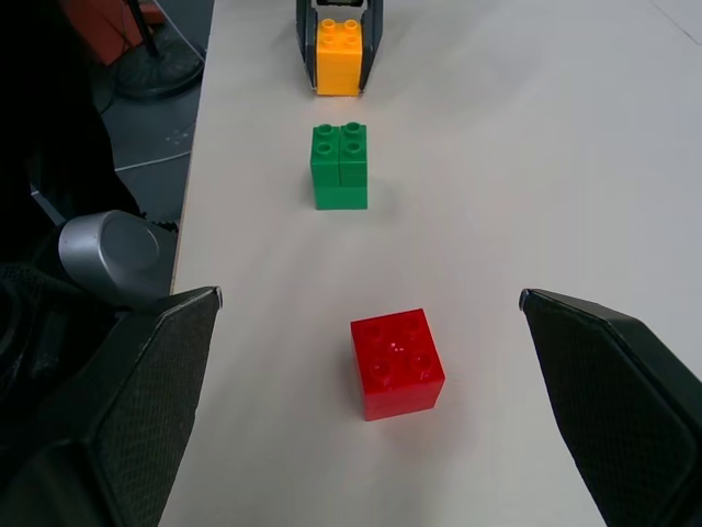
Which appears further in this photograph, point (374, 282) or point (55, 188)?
point (55, 188)

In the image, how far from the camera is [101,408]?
55 millimetres

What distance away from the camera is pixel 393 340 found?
160mm

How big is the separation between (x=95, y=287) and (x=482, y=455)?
34.2cm

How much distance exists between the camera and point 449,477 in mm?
165

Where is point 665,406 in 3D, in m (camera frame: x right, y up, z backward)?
(0.044, -0.020, -0.059)

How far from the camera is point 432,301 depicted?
20.8cm

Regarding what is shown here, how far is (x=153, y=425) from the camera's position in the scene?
0.066 metres

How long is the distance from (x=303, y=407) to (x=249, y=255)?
9.0 cm

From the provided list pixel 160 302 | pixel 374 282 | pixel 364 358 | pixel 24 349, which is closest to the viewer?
pixel 160 302

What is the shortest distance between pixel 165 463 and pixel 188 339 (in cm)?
2.2

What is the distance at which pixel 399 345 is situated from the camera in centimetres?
15.9

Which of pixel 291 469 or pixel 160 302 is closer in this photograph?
pixel 160 302

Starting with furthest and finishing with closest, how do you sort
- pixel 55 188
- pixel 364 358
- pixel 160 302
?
pixel 55 188, pixel 364 358, pixel 160 302

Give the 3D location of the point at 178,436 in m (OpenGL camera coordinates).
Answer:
(-0.029, -0.030, -0.075)

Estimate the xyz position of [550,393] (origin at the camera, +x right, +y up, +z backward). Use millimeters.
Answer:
(43, -27, -90)

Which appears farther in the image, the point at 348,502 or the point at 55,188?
the point at 55,188

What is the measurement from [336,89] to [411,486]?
25.3 cm

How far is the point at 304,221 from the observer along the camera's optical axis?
0.805 ft

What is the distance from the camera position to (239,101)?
1.040ft

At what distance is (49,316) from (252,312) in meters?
0.183

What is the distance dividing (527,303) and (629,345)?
0.034 metres

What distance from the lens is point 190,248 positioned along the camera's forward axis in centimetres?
24.1
